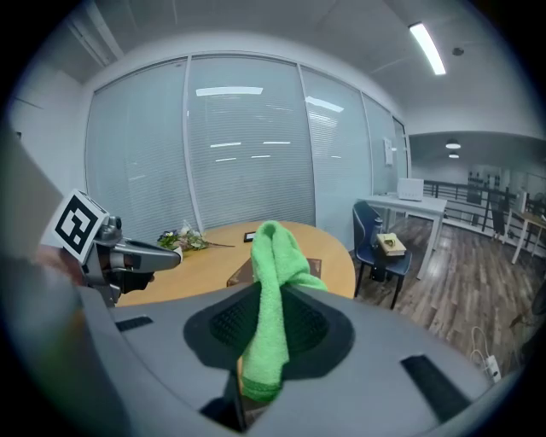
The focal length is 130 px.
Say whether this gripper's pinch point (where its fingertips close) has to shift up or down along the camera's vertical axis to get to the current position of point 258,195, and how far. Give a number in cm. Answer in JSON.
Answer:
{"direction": "up", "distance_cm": 25.8}

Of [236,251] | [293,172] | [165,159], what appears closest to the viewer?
[236,251]

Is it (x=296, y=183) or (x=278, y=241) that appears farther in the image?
(x=296, y=183)

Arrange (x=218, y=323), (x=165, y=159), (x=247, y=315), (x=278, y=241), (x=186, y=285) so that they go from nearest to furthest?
1. (x=218, y=323)
2. (x=247, y=315)
3. (x=278, y=241)
4. (x=186, y=285)
5. (x=165, y=159)

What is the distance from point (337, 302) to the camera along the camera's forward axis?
68mm

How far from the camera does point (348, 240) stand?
5.356 ft

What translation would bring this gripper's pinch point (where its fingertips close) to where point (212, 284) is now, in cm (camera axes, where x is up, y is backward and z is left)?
(-14.8, -24.7, 18.8)

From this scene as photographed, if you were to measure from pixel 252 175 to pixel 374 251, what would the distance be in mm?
1175

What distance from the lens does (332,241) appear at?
54.5 centimetres

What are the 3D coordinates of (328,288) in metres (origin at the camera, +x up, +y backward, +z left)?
(-0.178, -0.296, -0.141)

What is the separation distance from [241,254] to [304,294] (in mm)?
475

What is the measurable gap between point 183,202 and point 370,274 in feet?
6.389

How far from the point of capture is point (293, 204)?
3.927ft

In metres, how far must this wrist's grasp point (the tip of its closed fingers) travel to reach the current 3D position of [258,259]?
0.020

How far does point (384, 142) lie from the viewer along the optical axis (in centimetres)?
158.3

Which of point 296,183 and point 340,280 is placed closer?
point 340,280

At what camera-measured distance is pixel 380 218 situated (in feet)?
3.048

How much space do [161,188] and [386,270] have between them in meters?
1.728

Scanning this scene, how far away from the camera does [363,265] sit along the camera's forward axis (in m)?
0.885

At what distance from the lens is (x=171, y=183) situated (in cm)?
79.1

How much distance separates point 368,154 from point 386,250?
4.816ft

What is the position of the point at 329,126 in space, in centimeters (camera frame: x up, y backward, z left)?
(102.0, -116.0, -60.2)

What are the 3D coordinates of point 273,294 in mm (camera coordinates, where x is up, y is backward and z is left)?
(-61, -96, 1)

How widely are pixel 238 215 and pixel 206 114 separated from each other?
33.86 inches

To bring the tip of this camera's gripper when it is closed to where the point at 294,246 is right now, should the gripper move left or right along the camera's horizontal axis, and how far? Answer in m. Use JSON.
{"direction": "right", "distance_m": 0.026}

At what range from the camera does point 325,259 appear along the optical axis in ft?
1.390
